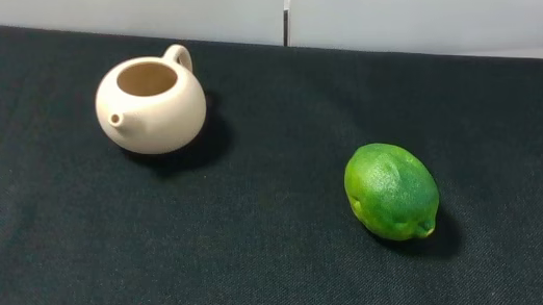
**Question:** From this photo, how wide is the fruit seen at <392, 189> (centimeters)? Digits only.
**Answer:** 6.9

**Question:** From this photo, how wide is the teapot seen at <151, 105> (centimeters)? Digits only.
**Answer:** 8.5

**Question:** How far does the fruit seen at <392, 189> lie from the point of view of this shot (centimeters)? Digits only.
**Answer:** 44.7

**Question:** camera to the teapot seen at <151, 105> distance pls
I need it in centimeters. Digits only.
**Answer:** 48.3

